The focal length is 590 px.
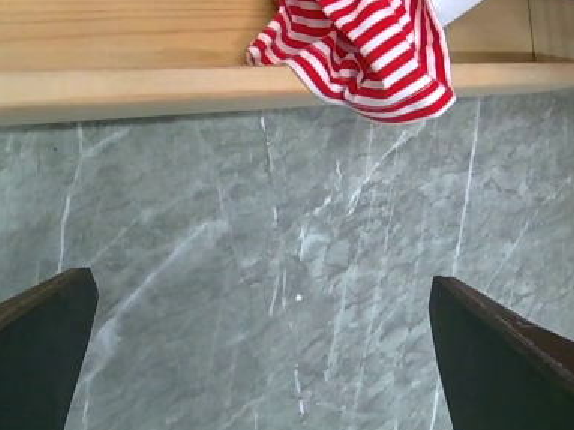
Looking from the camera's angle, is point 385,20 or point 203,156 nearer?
point 385,20

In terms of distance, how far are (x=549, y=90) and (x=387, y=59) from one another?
0.31m

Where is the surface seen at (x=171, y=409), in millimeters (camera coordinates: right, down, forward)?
(-64, 108, 324)

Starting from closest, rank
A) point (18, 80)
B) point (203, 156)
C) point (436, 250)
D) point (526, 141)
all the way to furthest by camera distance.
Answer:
point (18, 80)
point (203, 156)
point (436, 250)
point (526, 141)

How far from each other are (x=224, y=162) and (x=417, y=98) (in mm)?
118

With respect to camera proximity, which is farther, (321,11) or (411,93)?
(321,11)

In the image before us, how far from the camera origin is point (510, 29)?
0.48 meters

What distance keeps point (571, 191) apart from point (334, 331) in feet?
0.97

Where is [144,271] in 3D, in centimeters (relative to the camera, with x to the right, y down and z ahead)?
(-7.7, 3.1, 31.6)

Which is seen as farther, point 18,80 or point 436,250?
point 436,250

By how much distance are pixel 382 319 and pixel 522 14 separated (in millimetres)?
289

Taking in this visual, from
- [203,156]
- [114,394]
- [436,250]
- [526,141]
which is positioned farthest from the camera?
[526,141]

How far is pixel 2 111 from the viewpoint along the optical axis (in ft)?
0.78

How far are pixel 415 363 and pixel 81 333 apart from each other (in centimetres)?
33.1

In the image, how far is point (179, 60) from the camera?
0.32m

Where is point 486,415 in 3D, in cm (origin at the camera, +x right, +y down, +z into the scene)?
(3.8, 3.9, 11.3)

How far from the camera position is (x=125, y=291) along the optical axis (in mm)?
310

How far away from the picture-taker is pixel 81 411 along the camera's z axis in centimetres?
29.7

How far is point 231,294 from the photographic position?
34.5cm

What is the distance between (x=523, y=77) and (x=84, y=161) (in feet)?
1.00

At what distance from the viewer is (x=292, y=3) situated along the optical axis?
1.074 ft

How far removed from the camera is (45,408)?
121 millimetres

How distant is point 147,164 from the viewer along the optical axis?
31.8 centimetres
